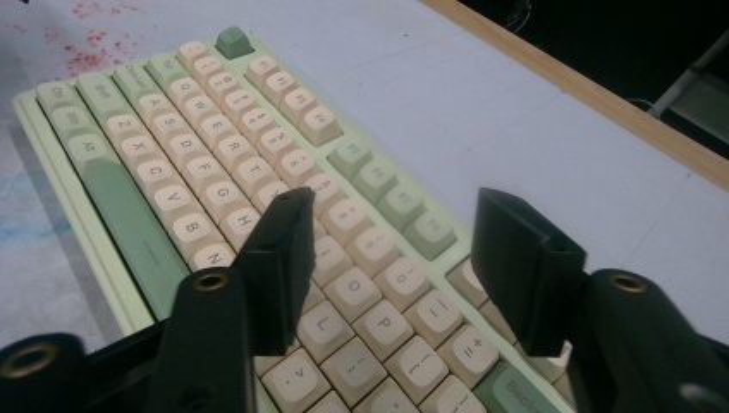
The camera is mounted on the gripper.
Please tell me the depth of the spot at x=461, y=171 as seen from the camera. About 25.2 cm
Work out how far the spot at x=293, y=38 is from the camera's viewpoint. About 32.3 cm
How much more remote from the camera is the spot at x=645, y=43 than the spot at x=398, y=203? About 111.5 cm
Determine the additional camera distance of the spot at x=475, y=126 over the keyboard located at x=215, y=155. About 9.8 cm
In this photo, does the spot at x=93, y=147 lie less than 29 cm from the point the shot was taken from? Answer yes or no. Yes
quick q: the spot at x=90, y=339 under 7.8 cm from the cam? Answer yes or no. No
